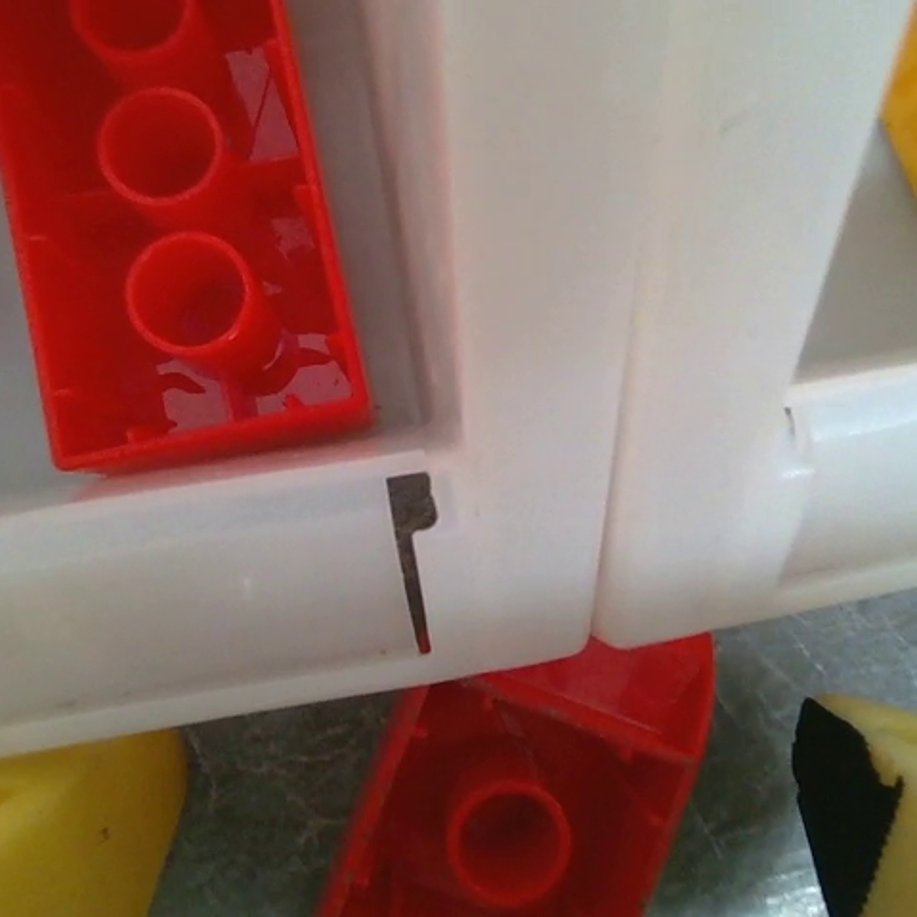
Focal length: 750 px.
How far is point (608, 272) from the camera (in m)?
0.044
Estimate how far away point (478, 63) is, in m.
0.035
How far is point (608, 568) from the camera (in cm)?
6.3
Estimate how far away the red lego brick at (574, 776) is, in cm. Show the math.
Physical size ≈ 3.5 cm
Opposite edges: (373, 776), (696, 776)
Size in the image = 696 - 373 = 323 px
Distance = focal length * physical size / size in the image = 750 * 3.5 / 323 = 8.1 cm
